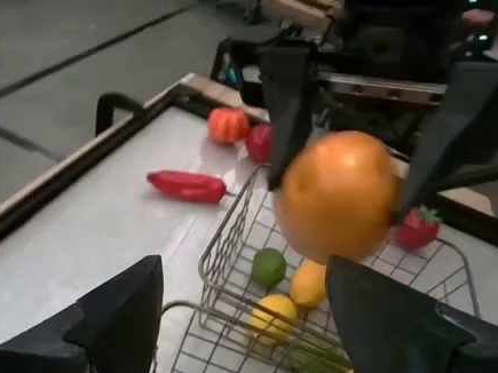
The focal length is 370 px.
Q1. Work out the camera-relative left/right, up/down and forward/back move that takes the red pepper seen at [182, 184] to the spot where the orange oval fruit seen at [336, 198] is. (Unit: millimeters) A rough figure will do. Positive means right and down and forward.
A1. 96, 34, -419

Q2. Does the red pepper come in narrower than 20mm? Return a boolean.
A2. False

